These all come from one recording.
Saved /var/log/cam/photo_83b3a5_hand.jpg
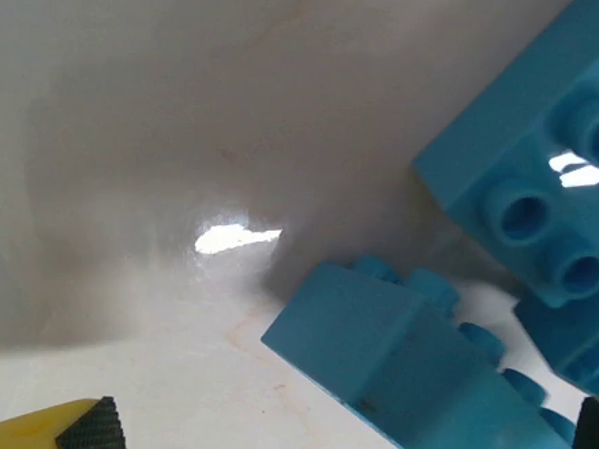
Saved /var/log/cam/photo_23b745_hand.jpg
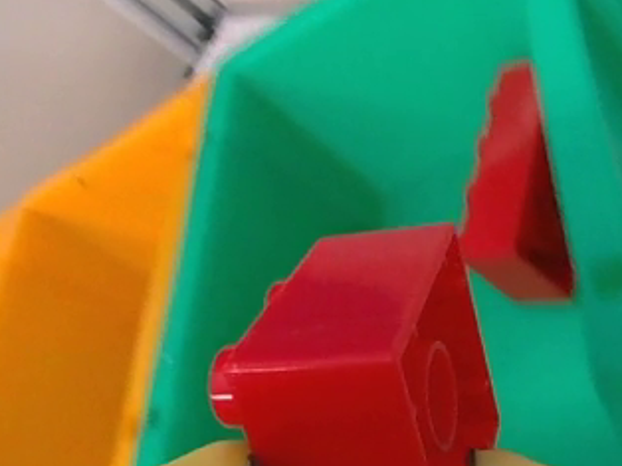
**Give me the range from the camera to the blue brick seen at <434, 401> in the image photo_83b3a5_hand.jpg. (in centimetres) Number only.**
8.1

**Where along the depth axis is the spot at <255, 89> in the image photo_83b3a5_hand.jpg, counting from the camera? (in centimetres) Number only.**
8.7

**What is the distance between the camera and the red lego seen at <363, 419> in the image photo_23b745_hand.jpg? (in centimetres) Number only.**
7.8

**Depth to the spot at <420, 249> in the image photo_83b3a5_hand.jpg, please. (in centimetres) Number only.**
10.4

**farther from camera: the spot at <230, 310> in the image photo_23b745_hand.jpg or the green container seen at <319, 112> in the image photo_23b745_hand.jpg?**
green container seen at <319, 112> in the image photo_23b745_hand.jpg

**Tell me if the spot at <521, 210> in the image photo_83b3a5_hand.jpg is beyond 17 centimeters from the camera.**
No

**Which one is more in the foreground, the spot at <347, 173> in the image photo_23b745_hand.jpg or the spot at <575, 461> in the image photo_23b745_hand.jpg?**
spot at <575, 461> in the image photo_23b745_hand.jpg

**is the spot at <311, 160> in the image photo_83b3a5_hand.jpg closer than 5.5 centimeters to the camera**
No

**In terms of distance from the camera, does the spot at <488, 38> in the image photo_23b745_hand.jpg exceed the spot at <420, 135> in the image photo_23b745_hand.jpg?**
No

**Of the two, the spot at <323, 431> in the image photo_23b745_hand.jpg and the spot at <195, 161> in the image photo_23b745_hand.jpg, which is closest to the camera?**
spot at <323, 431> in the image photo_23b745_hand.jpg

